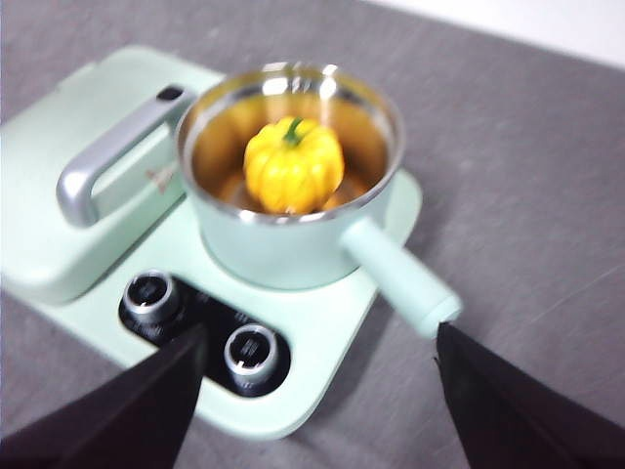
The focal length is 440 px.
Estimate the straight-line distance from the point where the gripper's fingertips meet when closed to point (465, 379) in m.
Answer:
0.040

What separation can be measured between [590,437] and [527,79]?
24.26 inches

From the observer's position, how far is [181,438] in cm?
10.6

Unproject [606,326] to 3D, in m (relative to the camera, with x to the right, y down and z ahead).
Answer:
(0.243, 0.079, 0.374)

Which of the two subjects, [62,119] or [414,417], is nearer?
[414,417]

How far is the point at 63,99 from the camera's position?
1.354ft

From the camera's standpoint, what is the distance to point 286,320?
0.314 m

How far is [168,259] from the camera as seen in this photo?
34.3cm

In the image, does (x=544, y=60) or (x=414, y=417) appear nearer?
(x=414, y=417)

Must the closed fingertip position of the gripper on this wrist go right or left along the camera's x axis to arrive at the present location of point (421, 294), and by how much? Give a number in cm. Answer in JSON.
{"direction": "right", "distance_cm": 5.7}

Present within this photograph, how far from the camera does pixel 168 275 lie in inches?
13.19

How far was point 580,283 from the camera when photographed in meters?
0.400

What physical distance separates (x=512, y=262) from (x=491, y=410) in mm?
356

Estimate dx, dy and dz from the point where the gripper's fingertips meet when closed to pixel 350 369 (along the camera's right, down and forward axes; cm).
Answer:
(2.3, 7.9, 22.7)

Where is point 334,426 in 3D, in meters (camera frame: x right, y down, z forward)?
(0.010, 0.142, 0.324)

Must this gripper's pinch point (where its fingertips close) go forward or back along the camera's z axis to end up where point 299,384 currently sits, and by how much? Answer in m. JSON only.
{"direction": "forward", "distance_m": 0.164}

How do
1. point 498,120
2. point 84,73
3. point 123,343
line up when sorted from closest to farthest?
point 123,343 → point 84,73 → point 498,120

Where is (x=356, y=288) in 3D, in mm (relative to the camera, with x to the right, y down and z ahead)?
(28, 42, 330)

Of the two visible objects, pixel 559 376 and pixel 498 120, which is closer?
pixel 559 376

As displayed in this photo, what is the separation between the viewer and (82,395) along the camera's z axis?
336mm

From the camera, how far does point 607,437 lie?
6.9 cm

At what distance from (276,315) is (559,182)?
34.9 centimetres

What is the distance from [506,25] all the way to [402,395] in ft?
1.849

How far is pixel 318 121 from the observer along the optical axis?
36.4 centimetres

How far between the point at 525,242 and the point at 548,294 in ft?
0.186

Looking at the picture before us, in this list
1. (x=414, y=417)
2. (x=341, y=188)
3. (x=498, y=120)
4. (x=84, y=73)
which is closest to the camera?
(x=414, y=417)

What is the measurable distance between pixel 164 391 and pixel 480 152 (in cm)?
47.9
